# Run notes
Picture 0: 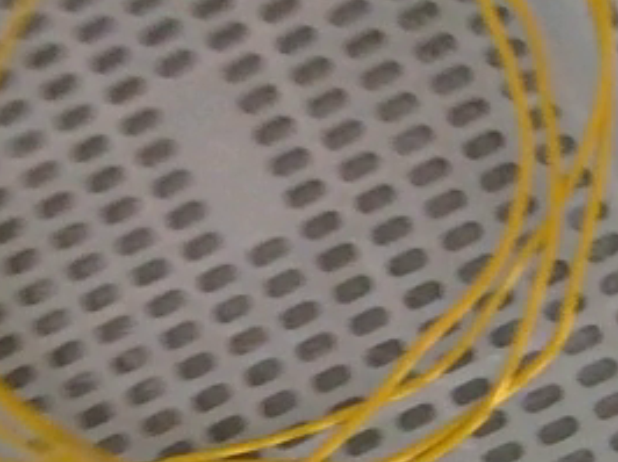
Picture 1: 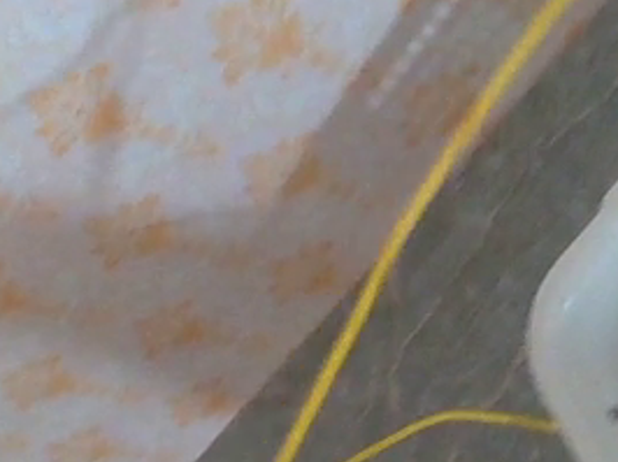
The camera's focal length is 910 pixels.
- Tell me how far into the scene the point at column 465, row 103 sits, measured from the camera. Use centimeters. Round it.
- ~52 cm
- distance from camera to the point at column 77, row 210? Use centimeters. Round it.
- ~49 cm
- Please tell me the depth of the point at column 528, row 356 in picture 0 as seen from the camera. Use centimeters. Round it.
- ~24 cm
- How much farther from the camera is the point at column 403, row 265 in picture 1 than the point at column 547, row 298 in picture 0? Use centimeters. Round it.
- 33 cm
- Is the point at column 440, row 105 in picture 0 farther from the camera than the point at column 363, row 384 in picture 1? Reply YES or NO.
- NO
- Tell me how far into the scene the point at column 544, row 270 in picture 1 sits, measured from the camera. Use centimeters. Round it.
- ~48 cm
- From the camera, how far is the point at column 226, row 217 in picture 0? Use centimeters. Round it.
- ~25 cm
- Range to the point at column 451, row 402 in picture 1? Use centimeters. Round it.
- ~51 cm
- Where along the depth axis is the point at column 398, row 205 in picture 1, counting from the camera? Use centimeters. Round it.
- ~56 cm
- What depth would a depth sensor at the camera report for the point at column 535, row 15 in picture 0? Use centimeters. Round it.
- ~24 cm
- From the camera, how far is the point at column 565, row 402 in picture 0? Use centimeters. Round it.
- ~24 cm
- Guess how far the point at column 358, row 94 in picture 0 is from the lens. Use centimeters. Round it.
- ~24 cm
